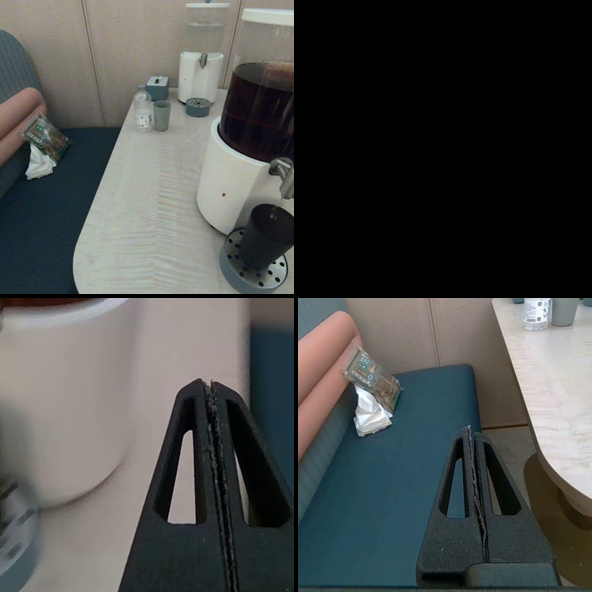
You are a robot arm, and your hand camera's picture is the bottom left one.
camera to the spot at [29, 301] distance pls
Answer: About 29.9cm
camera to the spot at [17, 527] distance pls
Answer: About 39.5cm
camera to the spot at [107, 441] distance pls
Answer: About 43.7cm
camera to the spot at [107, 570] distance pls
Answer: About 42.5cm
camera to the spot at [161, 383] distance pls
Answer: About 62.7cm
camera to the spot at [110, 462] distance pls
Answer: About 47.1cm
